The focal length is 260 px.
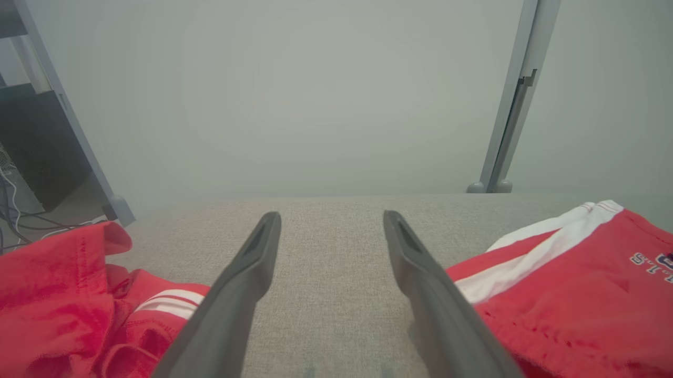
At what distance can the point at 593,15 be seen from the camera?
473 millimetres

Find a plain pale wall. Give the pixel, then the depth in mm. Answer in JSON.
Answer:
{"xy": [315, 94], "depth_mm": 564}

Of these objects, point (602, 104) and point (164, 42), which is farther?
point (602, 104)

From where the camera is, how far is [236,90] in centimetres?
56.0

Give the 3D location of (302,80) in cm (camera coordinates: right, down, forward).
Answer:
(-7.3, -25.8, 55.0)

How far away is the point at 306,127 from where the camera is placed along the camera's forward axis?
0.600 metres

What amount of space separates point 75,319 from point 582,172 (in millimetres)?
947

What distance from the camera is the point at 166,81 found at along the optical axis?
546mm

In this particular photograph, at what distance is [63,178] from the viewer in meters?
1.239

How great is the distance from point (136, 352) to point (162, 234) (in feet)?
0.739

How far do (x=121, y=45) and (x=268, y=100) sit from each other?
31.6 centimetres

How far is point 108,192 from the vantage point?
0.688m

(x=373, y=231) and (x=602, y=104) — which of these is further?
(x=602, y=104)

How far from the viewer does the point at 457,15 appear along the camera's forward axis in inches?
19.12

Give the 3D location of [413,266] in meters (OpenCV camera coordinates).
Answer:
(0.023, 0.020, 0.078)

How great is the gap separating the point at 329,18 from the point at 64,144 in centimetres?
161.1

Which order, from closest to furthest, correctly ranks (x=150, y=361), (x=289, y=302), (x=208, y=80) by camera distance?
1. (x=150, y=361)
2. (x=289, y=302)
3. (x=208, y=80)

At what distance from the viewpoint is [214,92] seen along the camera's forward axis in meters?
0.561
